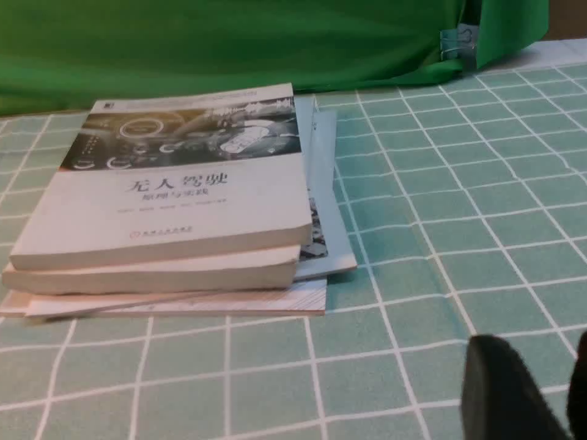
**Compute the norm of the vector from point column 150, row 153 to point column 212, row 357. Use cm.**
~17.6 centimeters

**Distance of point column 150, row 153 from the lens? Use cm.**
~40.6 centimeters

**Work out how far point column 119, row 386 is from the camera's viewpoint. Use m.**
~0.282 meters

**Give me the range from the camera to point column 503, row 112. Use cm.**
~49.8 centimeters

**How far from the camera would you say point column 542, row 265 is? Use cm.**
~32.3 centimeters

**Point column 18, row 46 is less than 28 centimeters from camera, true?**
No

